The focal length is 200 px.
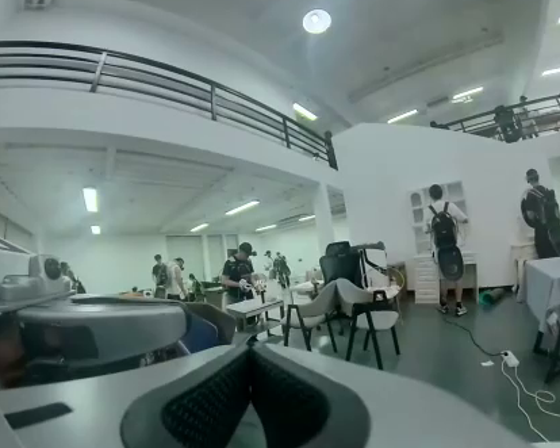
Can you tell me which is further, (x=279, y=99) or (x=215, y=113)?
(x=279, y=99)

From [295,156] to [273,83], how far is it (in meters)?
2.219

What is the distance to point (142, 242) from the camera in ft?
16.608

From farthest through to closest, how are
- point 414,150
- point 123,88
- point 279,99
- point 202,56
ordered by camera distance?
1. point 279,99
2. point 414,150
3. point 202,56
4. point 123,88

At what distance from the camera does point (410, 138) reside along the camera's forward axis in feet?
12.285

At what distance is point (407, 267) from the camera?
3.667m

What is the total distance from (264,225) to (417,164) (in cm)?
411.4

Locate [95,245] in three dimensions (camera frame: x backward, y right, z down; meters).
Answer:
(-4.203, -4.984, 0.509)

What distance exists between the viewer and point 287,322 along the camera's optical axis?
1819 mm

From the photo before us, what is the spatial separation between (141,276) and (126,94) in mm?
4917

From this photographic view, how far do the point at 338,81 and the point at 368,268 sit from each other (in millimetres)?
6031

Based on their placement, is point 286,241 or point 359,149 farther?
point 286,241

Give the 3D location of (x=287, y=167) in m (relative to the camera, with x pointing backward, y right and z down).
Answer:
(-3.354, 0.133, -0.939)

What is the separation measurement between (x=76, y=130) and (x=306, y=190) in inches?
172.50

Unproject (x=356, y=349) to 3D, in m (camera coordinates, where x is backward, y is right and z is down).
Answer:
(-1.966, 0.872, 1.347)

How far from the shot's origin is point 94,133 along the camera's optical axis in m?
1.434

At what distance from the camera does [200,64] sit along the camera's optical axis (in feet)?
9.781

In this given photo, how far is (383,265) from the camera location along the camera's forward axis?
306.4cm

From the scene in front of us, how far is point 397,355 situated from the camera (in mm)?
1704

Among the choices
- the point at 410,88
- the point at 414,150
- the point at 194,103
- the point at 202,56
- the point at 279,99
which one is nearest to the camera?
the point at 194,103

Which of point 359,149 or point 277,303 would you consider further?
point 359,149

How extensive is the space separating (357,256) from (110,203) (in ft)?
15.744

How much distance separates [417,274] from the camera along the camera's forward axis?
320.3cm
